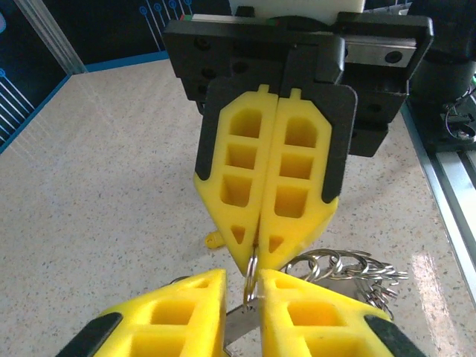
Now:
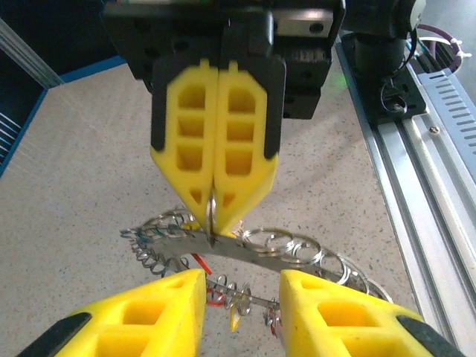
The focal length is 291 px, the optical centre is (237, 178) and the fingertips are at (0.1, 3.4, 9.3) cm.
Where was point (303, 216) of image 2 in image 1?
[346, 241]
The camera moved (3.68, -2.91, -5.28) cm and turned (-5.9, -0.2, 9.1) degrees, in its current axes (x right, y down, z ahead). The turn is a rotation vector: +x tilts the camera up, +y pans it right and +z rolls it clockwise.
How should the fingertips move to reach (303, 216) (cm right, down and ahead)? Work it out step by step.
Same point in image 1: (346, 241)
Lens distortion: small
Without the rotation = (346, 241) rotated by (5.9, 0.2, -9.1) degrees = (352, 193)
Parallax in x = 352 − 303 = 49 px
Pixels from centre = 352 − 237 = 115 px
Depth = (focal length × move right − pixels from centre × move ahead) ÷ parallax = (291 × 3.68 − 115 × (-5.28)) ÷ 49 = (1070.88 − (-607.2)) ÷ 49 = 1678.08 ÷ 49 = 34.2 cm
Right of the camera = (x − centre x) × depth ÷ focal length = (303 − 237) × 34.2 ÷ 291 = 7.8 cm
Down from the camera = (y − centre y) × depth ÷ focal length = (216 − 178) × 34.2 ÷ 291 = 4.5 cm
From the fingertips = (right, down, depth) − fingertips = (7.8, 4.5, 34.2) − (0.1, 3.4, 9.3) = (7.7, 1.1, 24.9) cm
Would closing now pinch that exact spot? no
